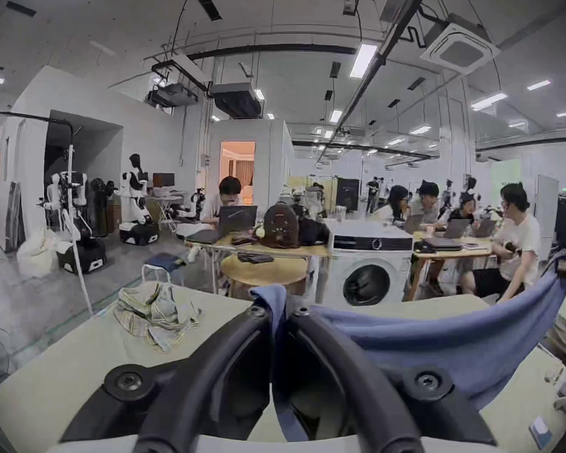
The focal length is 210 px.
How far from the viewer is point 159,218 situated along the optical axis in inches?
157.33

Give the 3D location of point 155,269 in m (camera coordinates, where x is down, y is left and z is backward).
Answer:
(0.363, 0.997, -1.410)

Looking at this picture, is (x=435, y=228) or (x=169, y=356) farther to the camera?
(x=435, y=228)

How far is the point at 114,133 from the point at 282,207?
4731 mm

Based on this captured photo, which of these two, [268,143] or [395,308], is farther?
[268,143]

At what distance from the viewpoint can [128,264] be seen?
2.257 meters

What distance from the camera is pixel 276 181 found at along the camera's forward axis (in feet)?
20.159

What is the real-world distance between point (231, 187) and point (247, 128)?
4.778 m

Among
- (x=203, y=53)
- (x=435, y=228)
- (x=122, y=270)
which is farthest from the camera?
(x=203, y=53)

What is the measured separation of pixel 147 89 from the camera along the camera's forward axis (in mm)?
4121

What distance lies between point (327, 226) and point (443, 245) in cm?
92.5

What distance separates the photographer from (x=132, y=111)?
3.458m

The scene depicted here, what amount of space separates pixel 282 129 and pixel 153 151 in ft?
12.427

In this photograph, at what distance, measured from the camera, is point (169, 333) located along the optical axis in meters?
0.618

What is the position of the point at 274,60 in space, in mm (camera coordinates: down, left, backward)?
(-5160, 224, -5073)

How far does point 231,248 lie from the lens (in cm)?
129.5

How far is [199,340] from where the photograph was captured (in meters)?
0.657

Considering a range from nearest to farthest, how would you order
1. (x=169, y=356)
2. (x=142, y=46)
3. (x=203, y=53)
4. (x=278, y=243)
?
(x=169, y=356), (x=278, y=243), (x=203, y=53), (x=142, y=46)

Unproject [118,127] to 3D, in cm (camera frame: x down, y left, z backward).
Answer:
(-213.2, 367.9, -327.4)

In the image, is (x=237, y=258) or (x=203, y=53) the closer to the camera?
(x=237, y=258)

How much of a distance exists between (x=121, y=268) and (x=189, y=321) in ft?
7.303

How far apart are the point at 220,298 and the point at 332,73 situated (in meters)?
7.609

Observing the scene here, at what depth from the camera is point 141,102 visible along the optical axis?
12.016 ft
